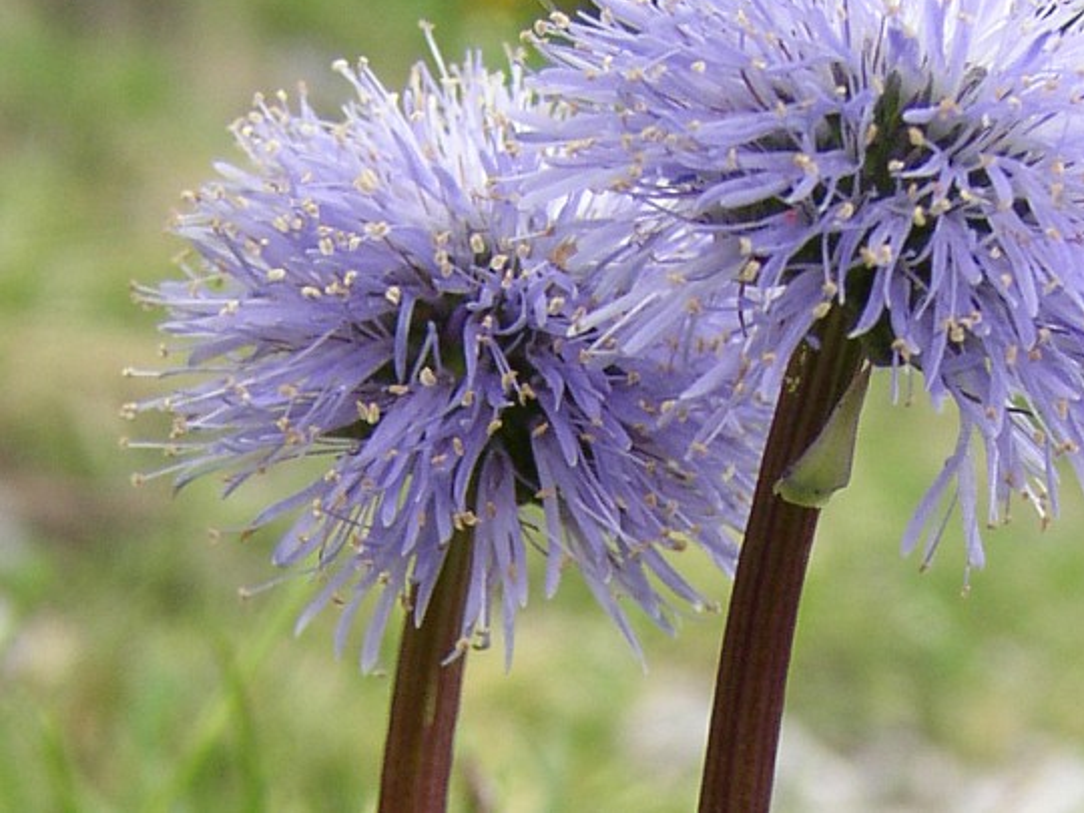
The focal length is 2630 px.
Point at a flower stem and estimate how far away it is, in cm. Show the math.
Location: (771, 583)
Opposite edges: (723, 811), (836, 310)
Span in the image = sqrt((836 - 723)**2 + (811 - 310)**2) = 514 px
True span ~ 1.6 cm
Depth = focal length * true span / span in the image = 2630 * 1.6 / 514 = 8.2 cm
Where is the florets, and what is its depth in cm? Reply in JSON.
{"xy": [918, 165], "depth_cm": 8.1}
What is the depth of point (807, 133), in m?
0.080
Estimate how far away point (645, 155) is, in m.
0.080
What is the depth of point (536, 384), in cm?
8.6
